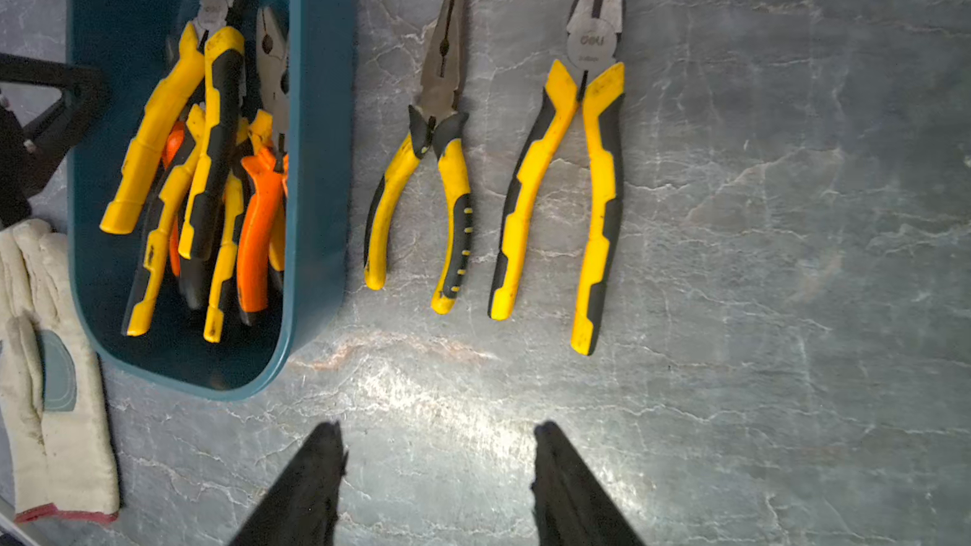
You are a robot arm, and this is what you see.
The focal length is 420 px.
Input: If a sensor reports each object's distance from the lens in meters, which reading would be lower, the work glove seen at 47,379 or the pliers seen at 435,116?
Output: the pliers
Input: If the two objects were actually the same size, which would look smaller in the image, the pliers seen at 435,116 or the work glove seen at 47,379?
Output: the work glove
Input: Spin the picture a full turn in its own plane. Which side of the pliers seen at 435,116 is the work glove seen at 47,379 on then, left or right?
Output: left
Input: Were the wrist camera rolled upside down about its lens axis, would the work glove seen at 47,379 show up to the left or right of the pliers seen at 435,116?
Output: right
